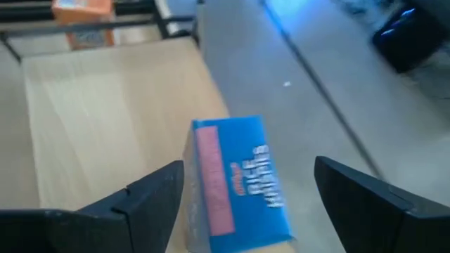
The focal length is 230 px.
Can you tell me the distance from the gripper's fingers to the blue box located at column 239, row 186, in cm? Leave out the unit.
1.3
